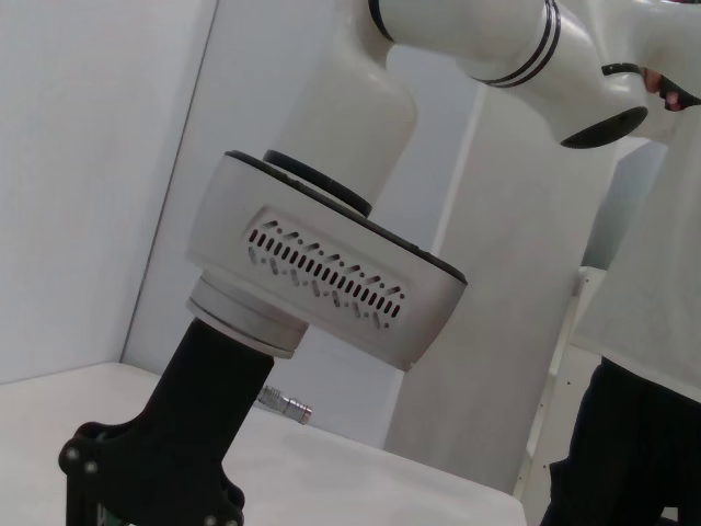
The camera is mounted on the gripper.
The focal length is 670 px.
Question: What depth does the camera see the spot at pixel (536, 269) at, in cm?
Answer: 187.6

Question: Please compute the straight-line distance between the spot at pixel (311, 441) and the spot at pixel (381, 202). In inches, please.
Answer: 12.8

